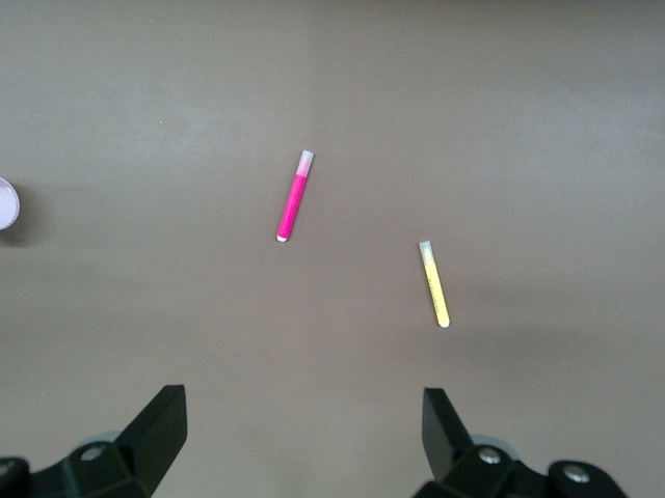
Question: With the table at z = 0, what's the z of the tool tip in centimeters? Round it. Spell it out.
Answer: Forty-three centimetres.

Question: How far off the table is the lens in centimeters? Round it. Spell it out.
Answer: Fifty-nine centimetres.

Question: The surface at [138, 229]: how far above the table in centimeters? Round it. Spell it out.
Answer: Zero centimetres.

